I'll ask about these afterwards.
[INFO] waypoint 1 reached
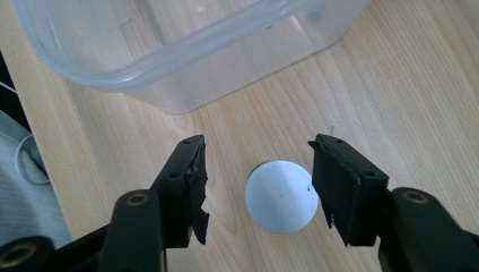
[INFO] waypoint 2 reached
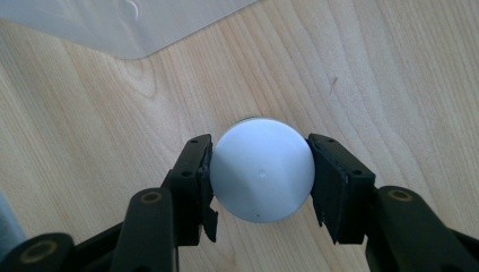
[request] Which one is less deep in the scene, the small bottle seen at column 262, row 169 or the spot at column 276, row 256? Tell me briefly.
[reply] It's the small bottle seen at column 262, row 169.
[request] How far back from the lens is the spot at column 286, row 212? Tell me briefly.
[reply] The depth is 9.0 centimeters.
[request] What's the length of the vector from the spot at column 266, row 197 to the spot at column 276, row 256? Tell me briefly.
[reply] Estimated: 8.7 centimeters.
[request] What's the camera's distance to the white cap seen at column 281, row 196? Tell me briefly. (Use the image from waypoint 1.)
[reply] I'd say 13.5 centimeters.
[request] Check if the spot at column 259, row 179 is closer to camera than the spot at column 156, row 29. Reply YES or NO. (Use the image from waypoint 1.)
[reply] YES.
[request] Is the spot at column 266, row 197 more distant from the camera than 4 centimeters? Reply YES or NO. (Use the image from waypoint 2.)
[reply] YES.
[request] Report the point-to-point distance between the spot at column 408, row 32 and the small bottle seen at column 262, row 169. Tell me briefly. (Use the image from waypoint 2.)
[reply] They're about 12.4 centimeters apart.
